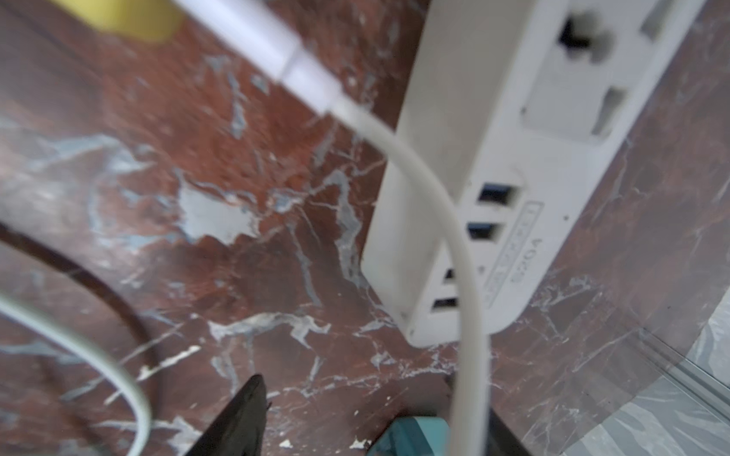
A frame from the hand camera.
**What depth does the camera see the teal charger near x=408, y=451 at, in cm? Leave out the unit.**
16.1

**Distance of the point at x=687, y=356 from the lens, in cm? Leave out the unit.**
49.6

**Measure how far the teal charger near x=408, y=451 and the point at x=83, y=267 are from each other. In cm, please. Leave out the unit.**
16.6

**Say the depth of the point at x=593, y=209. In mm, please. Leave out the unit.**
150

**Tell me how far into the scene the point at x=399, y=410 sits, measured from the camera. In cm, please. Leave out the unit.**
17.2

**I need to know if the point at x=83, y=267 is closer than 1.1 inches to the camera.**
Nope

